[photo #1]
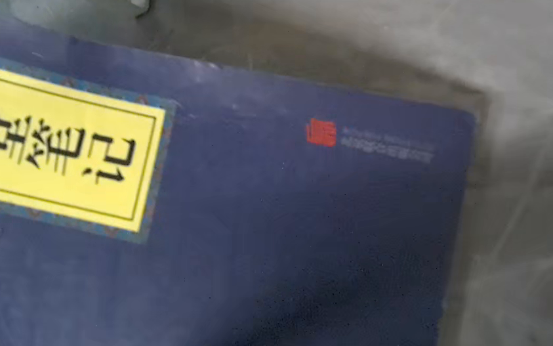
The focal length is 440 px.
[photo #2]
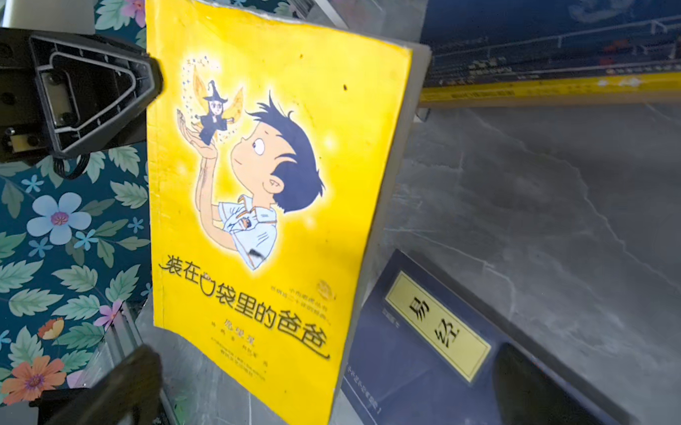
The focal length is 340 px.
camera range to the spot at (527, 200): 0.306 metres
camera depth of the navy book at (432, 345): 0.301 metres
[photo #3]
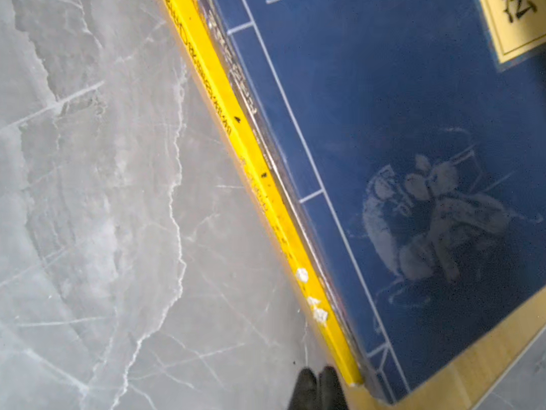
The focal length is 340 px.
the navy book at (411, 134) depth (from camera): 0.105 metres
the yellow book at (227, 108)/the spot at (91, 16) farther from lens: the spot at (91, 16)
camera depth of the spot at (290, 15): 0.098 metres
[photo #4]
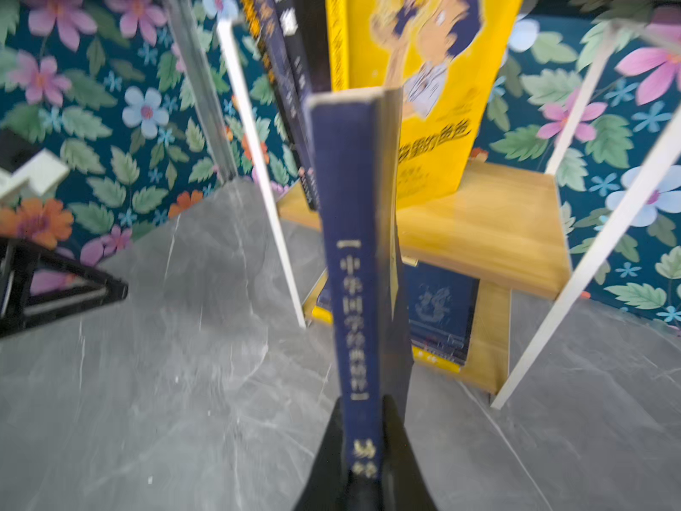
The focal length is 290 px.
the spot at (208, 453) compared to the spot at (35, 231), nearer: the spot at (208, 453)
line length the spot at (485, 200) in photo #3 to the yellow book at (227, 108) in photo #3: 0.100 metres
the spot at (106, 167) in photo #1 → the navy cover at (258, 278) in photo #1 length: 0.047 metres
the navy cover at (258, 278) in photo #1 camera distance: 0.111 metres
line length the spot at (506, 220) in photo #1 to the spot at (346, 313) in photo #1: 0.044 metres
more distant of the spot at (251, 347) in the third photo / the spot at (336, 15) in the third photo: the spot at (251, 347) in the third photo
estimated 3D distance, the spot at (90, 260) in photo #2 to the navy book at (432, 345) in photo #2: 0.639 metres
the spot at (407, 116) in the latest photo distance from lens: 0.237 metres
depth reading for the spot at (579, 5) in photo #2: 0.238 metres
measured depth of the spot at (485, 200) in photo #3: 0.109 metres
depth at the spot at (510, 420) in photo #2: 0.093 metres
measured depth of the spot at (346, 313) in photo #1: 0.108 metres
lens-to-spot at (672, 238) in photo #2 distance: 0.242 metres
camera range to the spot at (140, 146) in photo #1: 0.118 metres
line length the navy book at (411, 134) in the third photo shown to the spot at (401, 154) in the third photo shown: 0.007 metres
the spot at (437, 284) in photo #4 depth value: 0.372 metres
